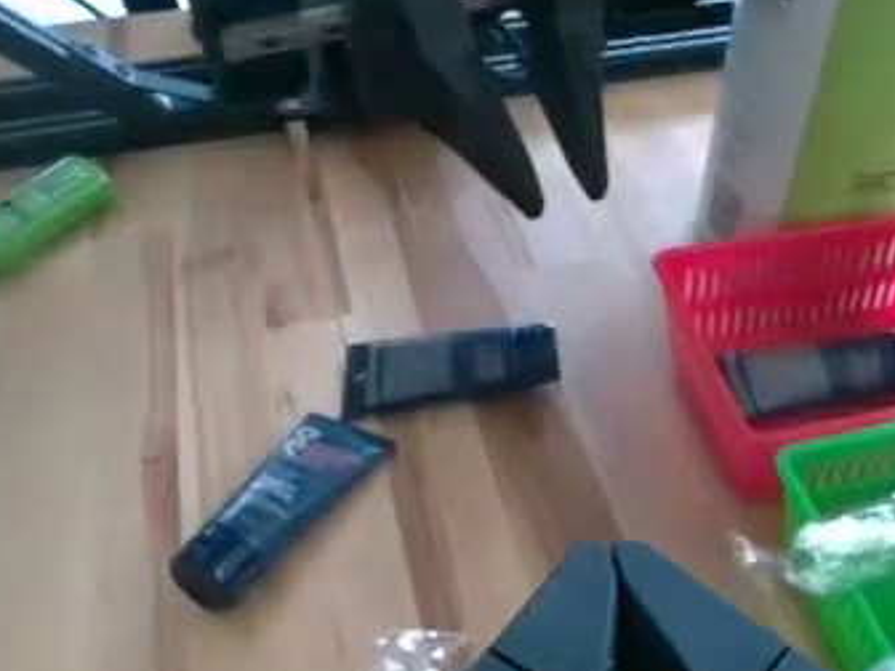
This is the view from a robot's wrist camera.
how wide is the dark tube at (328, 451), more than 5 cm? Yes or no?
No
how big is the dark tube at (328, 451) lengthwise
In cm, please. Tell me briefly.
Along its longest axis, the dark tube at (328, 451) measures 9.9 cm.
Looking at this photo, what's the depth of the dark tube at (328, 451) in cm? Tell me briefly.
The camera is separated from the dark tube at (328, 451) by 36.9 cm.
